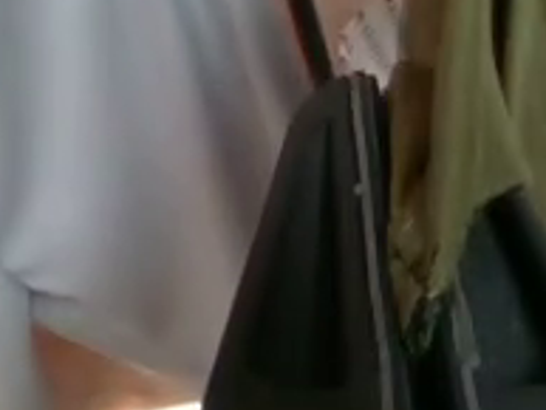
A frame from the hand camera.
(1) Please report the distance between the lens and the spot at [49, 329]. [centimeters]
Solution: approx. 66 cm
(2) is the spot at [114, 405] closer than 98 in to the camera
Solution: yes
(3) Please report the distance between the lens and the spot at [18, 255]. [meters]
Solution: approx. 0.57 m
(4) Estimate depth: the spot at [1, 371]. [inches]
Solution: approx. 26 in
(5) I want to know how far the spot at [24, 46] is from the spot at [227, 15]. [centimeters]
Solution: approx. 10 cm
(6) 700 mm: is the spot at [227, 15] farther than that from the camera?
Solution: no
